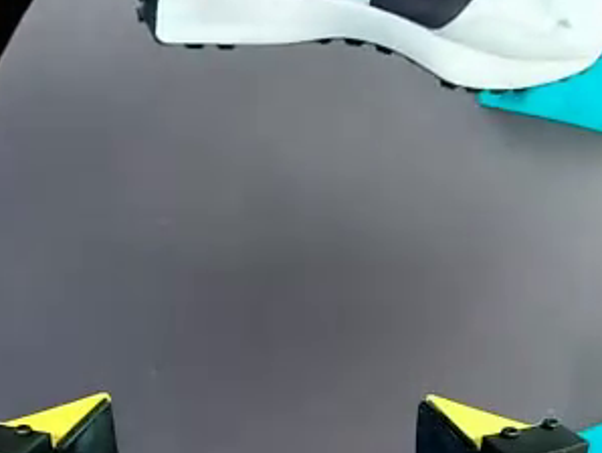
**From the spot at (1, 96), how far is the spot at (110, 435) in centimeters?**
50.1 centimeters

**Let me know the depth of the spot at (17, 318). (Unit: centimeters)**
31.2 centimeters

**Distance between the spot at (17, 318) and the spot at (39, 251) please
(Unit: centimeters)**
6.7 centimeters

